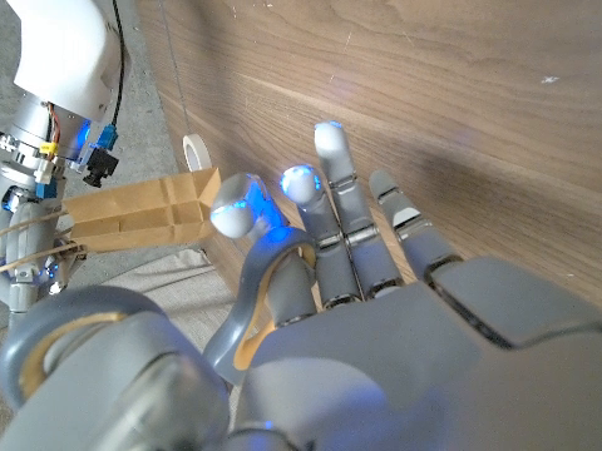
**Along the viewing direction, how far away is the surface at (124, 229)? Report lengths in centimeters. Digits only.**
31.0

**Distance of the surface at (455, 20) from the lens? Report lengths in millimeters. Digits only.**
174

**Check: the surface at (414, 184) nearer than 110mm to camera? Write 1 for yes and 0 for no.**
0

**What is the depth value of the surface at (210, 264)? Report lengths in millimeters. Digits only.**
1009

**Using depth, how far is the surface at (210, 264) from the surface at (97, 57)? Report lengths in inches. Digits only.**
31.4

